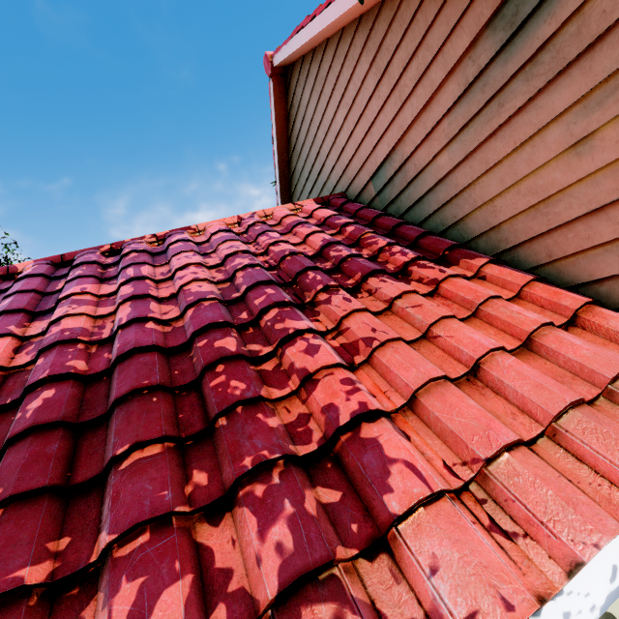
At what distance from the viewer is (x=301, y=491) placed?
1.41 m

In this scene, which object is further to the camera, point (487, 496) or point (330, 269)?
point (330, 269)

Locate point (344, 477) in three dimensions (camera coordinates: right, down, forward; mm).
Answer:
(173, 820, 1513)

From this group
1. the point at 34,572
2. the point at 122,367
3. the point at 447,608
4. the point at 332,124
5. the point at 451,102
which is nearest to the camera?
the point at 447,608

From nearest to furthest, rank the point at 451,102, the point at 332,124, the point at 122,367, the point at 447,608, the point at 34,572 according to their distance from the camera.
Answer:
1. the point at 447,608
2. the point at 34,572
3. the point at 122,367
4. the point at 451,102
5. the point at 332,124

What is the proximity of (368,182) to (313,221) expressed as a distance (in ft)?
3.43

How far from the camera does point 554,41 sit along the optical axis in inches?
86.2

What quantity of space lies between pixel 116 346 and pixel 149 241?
234cm

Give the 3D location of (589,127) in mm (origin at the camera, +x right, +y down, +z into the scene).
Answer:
(1951, -1270, 2156)

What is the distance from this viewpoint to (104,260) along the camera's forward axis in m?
3.90

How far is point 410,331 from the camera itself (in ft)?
7.68

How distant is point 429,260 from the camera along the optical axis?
3203mm

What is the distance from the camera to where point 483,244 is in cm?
320

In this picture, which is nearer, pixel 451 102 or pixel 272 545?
pixel 272 545

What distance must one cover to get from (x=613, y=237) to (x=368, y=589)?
273 centimetres

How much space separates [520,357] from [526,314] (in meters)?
0.37

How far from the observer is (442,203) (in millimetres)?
3494

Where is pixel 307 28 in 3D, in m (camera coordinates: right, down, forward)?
(-0.03, -3.91, 4.31)

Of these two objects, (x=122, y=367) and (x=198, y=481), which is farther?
(x=122, y=367)

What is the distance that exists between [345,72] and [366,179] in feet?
4.68

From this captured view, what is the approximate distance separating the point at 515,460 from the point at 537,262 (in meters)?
2.04

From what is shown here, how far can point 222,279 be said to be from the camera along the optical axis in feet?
10.6

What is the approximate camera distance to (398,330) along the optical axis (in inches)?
93.1
